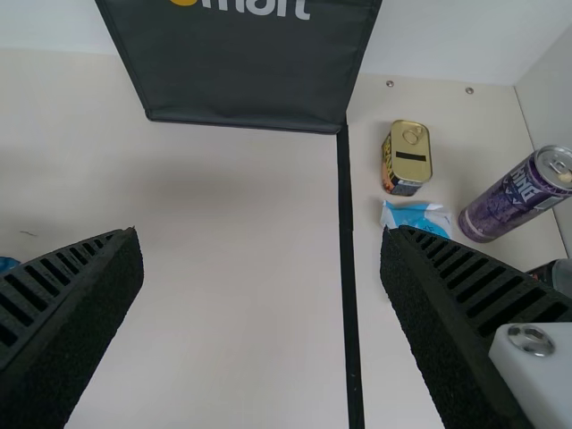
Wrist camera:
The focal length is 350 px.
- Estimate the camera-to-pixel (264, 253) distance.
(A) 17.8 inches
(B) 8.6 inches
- A
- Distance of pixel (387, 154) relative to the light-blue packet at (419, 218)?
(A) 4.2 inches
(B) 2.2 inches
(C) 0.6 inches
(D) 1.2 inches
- A
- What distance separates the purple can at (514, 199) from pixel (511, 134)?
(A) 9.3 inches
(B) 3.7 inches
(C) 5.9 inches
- A
